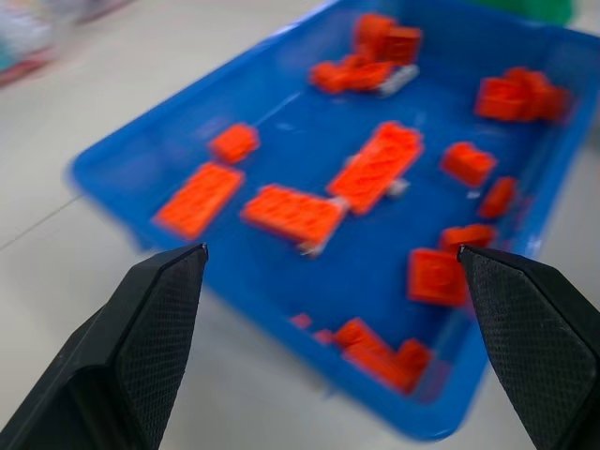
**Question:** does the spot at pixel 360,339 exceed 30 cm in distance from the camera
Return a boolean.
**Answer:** false

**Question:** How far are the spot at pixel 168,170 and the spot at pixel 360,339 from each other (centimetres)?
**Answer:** 16.7

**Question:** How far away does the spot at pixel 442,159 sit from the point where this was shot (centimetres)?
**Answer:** 28.4

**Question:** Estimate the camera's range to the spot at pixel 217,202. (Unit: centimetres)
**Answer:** 24.6

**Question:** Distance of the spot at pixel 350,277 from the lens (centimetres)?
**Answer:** 22.6

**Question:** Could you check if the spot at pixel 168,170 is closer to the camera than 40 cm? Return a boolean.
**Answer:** true

